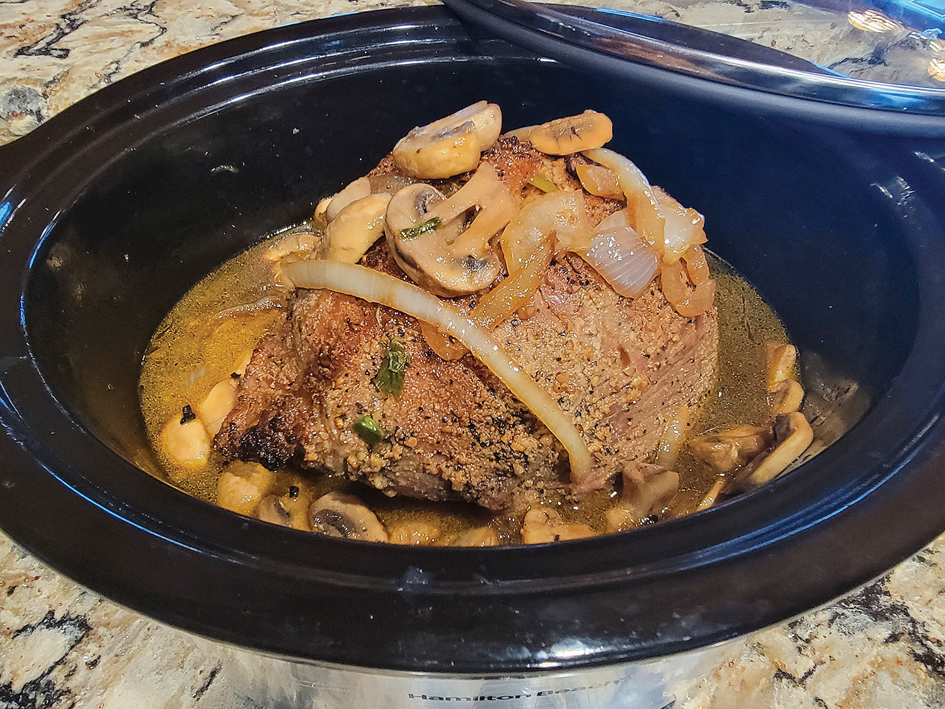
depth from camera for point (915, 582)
Approximately 0.271 m.
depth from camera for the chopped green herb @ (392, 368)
Approximately 0.292 m.
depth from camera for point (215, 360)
Approximately 0.368 m.
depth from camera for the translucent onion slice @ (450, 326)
Approximately 0.284 m.
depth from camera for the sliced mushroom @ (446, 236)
Approximately 0.291 m.
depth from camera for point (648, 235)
Approximately 0.304 m.
